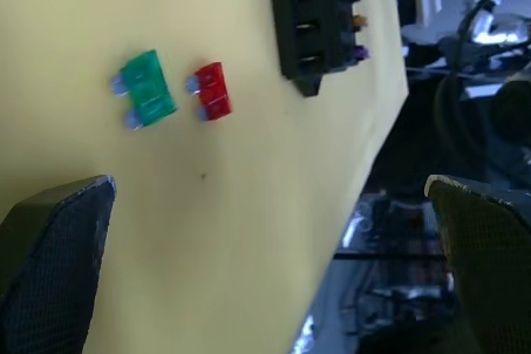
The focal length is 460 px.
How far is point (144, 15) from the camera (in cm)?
12.7
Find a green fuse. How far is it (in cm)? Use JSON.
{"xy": [141, 80], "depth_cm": 12.0}
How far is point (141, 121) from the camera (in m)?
0.121
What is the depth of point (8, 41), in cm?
8.9
